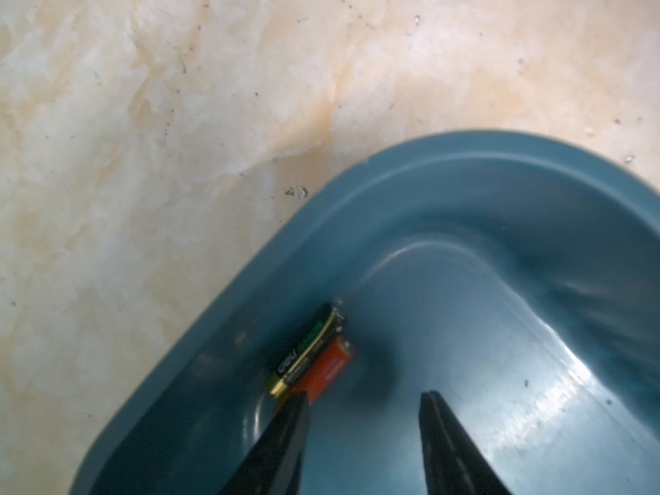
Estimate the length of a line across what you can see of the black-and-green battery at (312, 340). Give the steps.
True size: about 4.3 cm
Edge pixels: (268, 392), (338, 311)
Apparent size = sqrt((338 - 268)^2 + (392 - 311)^2) = 107 px
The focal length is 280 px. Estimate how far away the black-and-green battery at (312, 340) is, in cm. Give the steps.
Depth = focal length * true size / apparent size = 280 * 4.3 / 107 = 11.3 cm
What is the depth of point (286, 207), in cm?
12.8
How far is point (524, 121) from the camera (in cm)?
11.5
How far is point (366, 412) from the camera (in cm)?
11.9
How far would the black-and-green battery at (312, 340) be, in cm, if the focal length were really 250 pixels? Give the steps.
Depth = focal length * true size / apparent size = 250 * 4.3 / 107 = 10.0 cm
